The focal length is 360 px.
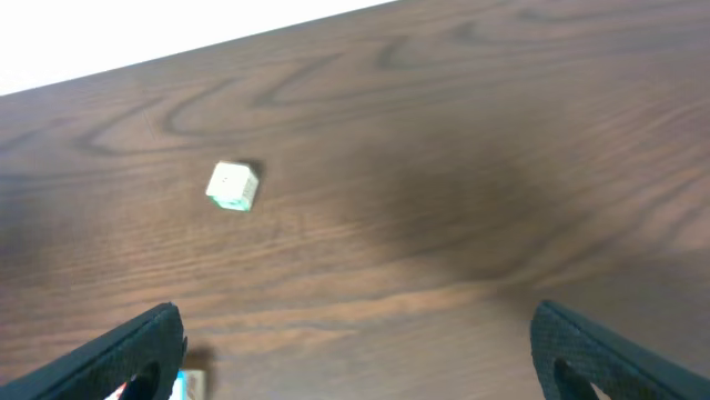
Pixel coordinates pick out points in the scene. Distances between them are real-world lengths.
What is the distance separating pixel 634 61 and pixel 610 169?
13.3cm

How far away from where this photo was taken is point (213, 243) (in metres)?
0.318

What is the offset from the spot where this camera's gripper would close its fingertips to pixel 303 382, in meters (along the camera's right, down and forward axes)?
(-0.035, 0.101, 0.169)

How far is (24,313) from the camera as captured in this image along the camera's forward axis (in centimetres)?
30.9

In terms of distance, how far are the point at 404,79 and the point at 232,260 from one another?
246 mm

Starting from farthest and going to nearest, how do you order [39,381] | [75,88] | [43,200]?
[75,88] > [43,200] > [39,381]

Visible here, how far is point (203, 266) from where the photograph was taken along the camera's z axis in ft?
1.019

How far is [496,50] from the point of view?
1.245 feet

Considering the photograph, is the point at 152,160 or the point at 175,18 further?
the point at 175,18

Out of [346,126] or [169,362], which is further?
[346,126]

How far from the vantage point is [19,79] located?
440 mm

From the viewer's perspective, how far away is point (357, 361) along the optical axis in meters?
0.266

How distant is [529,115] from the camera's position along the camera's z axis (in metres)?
0.342

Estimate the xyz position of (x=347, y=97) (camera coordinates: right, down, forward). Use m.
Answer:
(-0.004, -0.105, 0.373)

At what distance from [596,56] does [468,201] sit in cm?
21.5

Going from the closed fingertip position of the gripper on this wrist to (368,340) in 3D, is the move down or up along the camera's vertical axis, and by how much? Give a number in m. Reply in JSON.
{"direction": "down", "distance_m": 0.072}

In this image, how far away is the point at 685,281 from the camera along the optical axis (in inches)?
10.46

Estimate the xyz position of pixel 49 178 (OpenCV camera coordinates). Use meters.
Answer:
(-0.313, -0.021, 0.369)

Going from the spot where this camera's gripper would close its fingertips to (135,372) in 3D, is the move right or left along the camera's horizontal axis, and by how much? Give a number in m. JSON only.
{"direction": "left", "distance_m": 0.047}

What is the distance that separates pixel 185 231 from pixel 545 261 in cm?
30.8

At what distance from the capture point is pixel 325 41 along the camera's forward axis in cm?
41.1

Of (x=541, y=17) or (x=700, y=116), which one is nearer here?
(x=700, y=116)

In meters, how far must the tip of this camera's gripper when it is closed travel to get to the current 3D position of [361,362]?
0.192

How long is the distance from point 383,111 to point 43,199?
1.157 feet

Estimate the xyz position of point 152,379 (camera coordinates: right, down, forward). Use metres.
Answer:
(-0.048, 0.043, 0.085)

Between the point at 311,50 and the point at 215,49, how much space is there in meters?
0.117

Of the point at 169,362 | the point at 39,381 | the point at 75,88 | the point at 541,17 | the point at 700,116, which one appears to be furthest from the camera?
the point at 75,88
